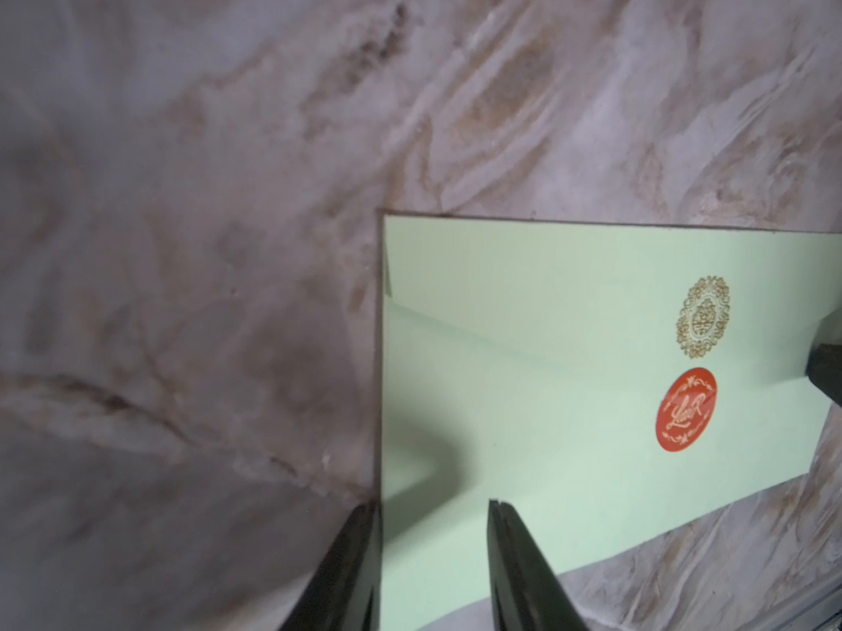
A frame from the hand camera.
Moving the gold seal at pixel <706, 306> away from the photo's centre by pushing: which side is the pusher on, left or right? left
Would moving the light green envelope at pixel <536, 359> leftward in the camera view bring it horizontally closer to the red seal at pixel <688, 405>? no
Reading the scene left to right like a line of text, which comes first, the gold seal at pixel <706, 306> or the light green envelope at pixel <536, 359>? the light green envelope
